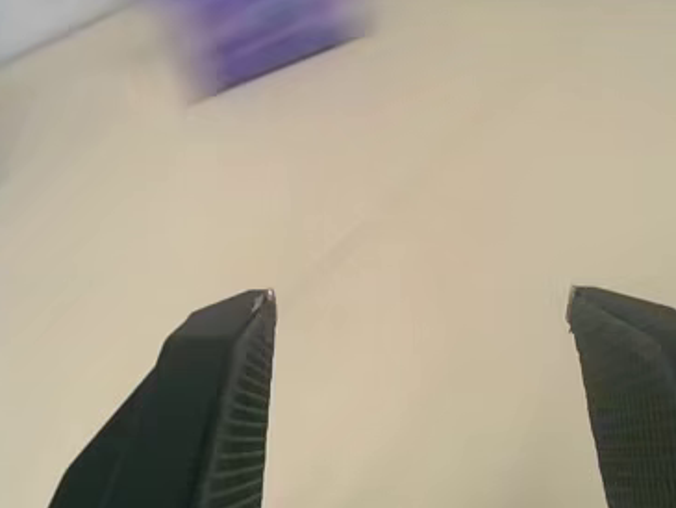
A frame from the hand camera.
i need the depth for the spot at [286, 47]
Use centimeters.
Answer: 44.6 cm
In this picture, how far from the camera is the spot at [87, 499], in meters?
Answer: 0.063 m
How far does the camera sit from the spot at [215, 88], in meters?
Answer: 0.441 m
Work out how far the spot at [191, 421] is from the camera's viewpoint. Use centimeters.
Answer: 6.8 cm
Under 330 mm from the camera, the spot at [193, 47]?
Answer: no
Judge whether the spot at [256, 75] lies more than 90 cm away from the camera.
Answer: no
